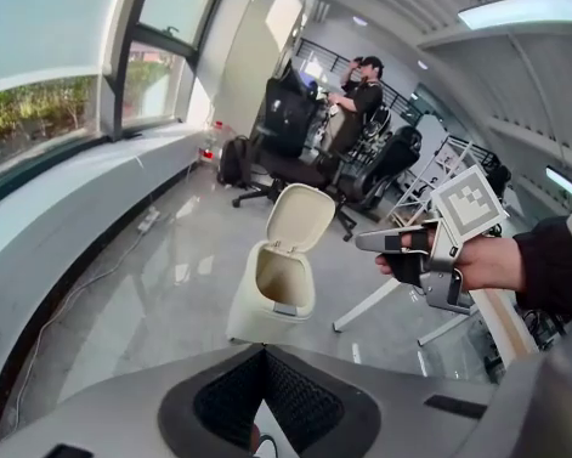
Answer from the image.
Q1. What's the z-distance of the bin at x=273, y=288 from the camera?
A1. Maybe 0.76 metres.

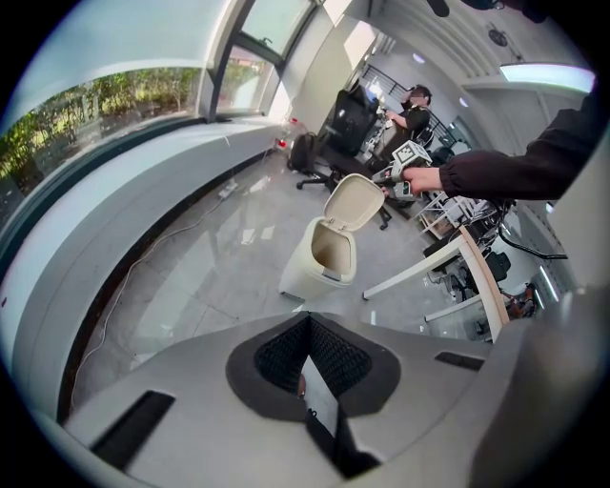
Q2. What's the z-distance of the spot at x=268, y=305 from the camera?
A2. Maybe 0.68 metres.

